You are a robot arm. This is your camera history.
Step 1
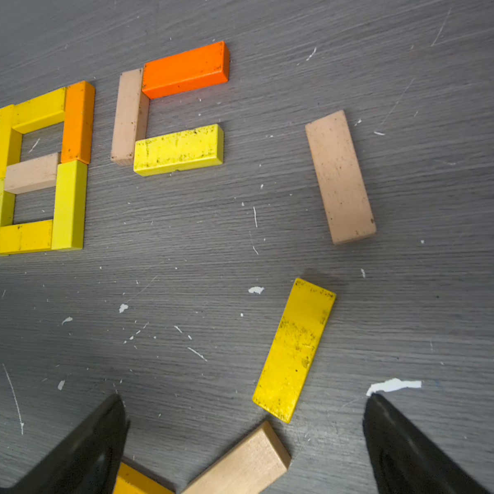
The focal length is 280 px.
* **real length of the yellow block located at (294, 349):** 9 cm.
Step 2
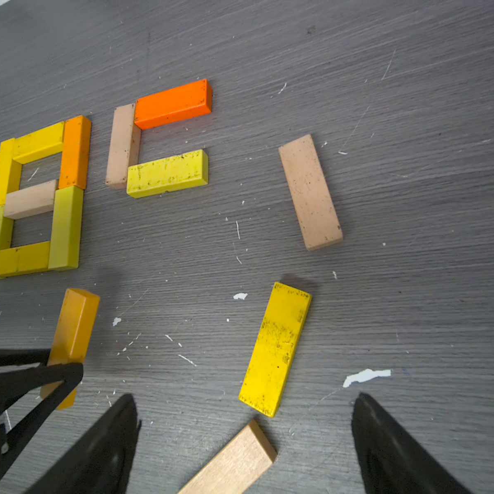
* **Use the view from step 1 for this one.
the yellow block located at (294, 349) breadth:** 3 cm.
